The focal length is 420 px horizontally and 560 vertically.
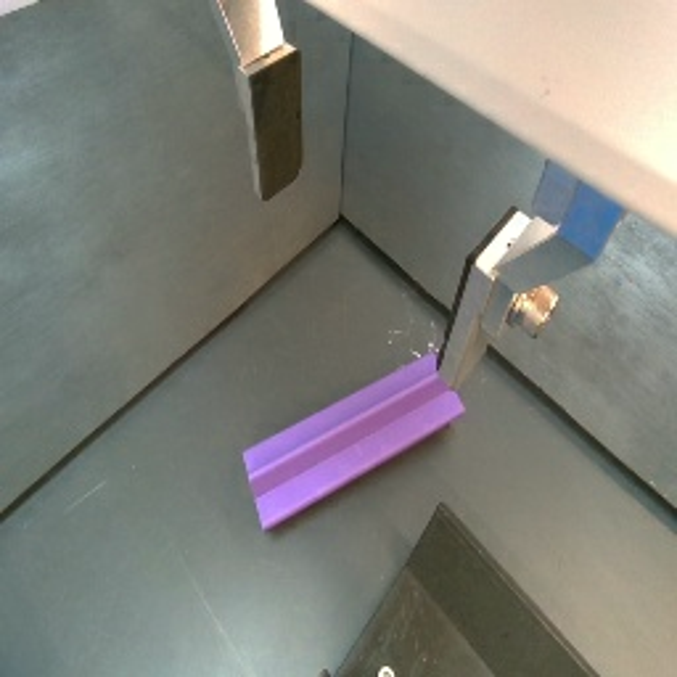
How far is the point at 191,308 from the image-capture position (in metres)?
0.336

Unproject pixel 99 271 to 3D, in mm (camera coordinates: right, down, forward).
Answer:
(-169, -39, 300)

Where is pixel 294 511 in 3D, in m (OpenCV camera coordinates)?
(-0.022, 0.080, 0.260)

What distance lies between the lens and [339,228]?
410 mm

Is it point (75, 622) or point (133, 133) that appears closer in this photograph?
point (75, 622)

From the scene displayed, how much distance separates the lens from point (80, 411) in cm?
29.9

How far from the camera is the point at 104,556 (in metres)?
0.271

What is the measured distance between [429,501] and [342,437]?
7.1 cm

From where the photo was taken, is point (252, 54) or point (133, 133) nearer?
point (252, 54)

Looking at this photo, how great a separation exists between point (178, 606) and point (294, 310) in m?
0.192

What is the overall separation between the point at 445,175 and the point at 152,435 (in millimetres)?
286

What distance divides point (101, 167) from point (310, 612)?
27.2cm

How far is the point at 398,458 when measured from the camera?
302mm

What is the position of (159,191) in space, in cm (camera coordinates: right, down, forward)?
(-13.2, -8.7, 31.9)

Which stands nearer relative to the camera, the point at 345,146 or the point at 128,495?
the point at 128,495

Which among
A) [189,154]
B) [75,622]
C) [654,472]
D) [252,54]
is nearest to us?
[252,54]

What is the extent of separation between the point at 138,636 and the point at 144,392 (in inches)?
5.24

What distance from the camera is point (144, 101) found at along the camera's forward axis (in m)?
0.310

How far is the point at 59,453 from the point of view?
0.963 ft

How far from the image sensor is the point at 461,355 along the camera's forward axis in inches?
4.95

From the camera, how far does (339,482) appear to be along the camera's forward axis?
0.267 m

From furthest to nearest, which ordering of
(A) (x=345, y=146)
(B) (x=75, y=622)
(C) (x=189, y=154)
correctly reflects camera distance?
1. (A) (x=345, y=146)
2. (C) (x=189, y=154)
3. (B) (x=75, y=622)

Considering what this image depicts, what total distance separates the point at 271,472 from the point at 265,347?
0.100m
